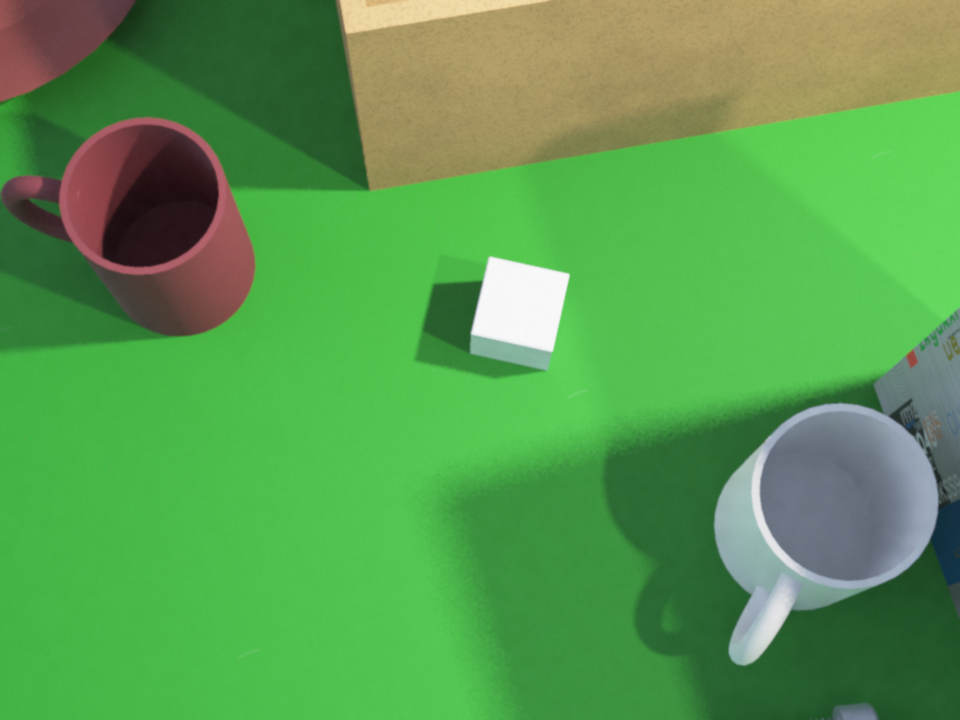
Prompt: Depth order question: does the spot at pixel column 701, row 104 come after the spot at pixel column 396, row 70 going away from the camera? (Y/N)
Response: Y

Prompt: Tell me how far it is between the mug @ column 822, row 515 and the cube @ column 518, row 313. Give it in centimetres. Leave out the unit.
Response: 16.5

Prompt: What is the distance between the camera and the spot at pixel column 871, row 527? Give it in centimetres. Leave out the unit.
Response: 71.9

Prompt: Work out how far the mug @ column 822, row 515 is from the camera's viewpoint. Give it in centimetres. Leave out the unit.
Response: 72.0

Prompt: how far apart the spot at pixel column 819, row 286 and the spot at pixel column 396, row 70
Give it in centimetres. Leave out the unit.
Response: 24.0

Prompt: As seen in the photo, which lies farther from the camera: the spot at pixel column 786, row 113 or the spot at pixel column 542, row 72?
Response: spot at pixel column 786, row 113

